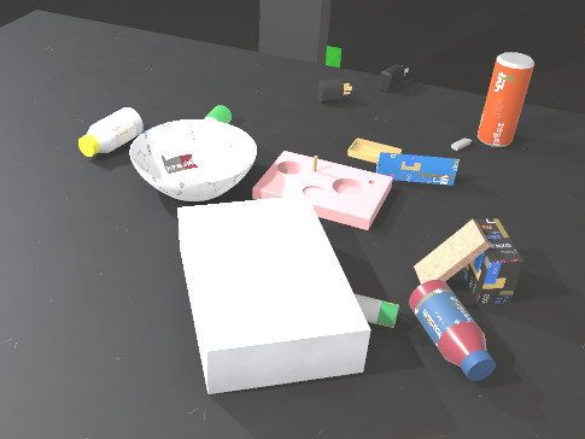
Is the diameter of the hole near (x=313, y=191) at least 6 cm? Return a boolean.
False

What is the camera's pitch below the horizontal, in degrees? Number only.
36

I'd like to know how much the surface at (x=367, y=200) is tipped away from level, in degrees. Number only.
0

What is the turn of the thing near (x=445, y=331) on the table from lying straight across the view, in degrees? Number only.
72

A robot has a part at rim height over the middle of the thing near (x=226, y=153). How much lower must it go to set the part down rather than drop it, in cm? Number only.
5

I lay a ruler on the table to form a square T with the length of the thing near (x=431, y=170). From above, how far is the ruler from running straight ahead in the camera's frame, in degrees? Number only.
6

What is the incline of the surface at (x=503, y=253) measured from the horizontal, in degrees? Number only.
0

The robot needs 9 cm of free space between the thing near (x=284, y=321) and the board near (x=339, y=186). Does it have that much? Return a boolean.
False

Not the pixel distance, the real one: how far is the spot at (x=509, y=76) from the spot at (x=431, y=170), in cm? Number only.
18

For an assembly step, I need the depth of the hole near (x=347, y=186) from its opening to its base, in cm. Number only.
1

